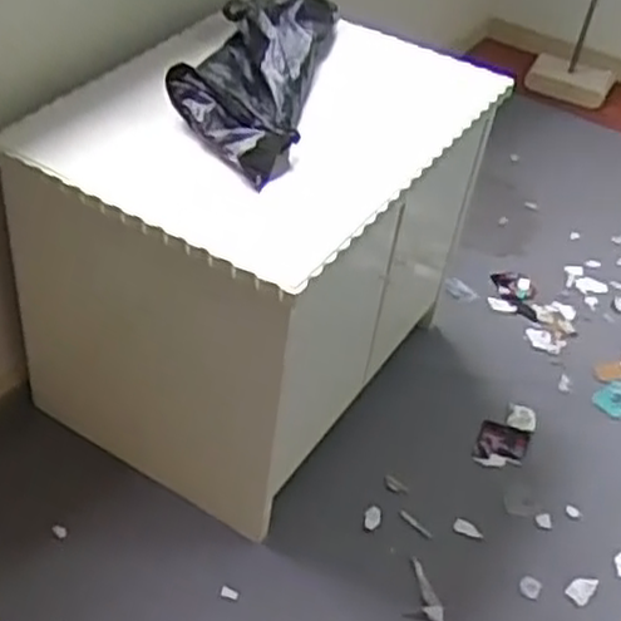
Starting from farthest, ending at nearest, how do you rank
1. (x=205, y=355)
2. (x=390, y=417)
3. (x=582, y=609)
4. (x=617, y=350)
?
(x=617, y=350), (x=390, y=417), (x=582, y=609), (x=205, y=355)

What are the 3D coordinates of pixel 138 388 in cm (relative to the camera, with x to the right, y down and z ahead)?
(-31.3, 14.2, 161.9)

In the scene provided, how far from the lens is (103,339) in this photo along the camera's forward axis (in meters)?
1.585

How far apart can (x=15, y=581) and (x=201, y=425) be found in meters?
0.418

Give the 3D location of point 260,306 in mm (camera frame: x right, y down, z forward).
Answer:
(-72, -5, 1287)

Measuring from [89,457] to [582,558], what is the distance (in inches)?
37.86

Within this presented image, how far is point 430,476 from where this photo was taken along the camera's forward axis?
1783mm

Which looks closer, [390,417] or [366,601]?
[366,601]

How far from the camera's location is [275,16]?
179.7 centimetres

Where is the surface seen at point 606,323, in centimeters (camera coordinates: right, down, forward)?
(71.5, 3.2, 222.1)

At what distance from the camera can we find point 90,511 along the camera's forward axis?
1.654m

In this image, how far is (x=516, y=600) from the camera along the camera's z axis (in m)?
1.607

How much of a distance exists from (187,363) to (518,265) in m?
1.191

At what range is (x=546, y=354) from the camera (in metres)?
2.108

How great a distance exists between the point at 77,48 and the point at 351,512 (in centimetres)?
100.1

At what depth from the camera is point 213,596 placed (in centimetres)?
153.7

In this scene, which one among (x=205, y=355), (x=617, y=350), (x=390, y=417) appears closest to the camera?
(x=205, y=355)

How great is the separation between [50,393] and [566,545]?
1.038 m

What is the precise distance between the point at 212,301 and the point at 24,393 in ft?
2.013

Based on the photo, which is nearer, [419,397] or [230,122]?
[230,122]

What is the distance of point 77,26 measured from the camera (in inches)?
63.99

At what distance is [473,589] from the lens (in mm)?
1605

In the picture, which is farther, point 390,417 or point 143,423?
point 390,417
